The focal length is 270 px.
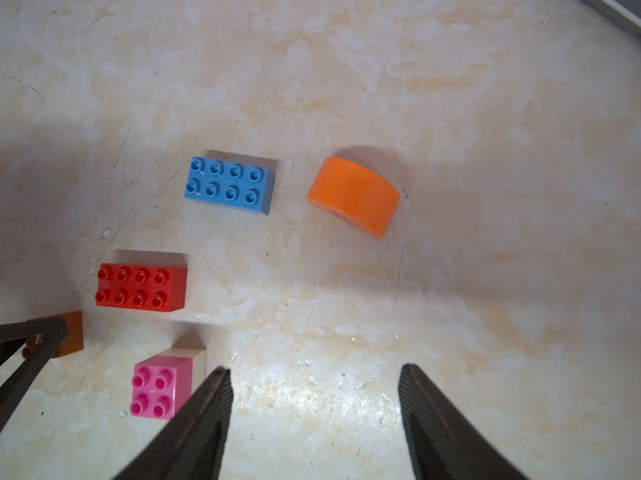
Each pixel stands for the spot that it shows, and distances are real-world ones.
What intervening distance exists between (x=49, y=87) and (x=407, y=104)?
33.9 centimetres

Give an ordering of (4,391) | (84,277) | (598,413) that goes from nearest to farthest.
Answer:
(4,391)
(598,413)
(84,277)

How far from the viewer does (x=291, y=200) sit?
0.221m

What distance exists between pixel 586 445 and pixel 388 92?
0.892 feet

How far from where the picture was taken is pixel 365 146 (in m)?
0.218

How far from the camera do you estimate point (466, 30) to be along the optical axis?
0.217m

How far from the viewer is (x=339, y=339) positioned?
0.208 metres

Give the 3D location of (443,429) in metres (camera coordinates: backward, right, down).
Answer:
(-0.068, 0.030, 0.043)

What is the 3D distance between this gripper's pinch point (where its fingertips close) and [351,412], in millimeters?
131

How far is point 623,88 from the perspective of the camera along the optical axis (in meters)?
0.202

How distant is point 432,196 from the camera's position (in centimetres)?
21.0

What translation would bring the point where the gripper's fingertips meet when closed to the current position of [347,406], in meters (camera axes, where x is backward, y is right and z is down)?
(-0.108, 0.023, 0.067)

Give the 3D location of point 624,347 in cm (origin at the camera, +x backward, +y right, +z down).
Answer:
(-19.0, 20.6, 6.8)

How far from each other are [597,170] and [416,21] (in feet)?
0.567

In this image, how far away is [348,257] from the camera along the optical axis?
0.212 m

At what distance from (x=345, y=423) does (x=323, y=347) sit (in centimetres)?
5.3

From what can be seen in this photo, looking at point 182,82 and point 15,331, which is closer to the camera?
point 15,331

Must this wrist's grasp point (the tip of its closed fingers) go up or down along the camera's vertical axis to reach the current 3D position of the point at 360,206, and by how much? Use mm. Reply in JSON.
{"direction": "up", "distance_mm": 70}

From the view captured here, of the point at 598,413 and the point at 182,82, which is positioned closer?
the point at 598,413

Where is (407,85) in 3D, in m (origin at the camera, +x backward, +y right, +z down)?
(-0.218, 0.070, -0.116)

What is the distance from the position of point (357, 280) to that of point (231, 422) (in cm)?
14.4

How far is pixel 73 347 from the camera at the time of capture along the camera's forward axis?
219 mm

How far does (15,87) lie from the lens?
0.840 ft

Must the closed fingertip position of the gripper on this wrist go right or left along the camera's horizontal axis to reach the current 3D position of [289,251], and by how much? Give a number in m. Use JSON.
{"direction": "left", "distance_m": 0.023}

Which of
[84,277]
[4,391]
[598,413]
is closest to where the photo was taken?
[4,391]

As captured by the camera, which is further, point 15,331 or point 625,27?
point 625,27

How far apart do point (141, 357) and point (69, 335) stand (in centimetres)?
6.1
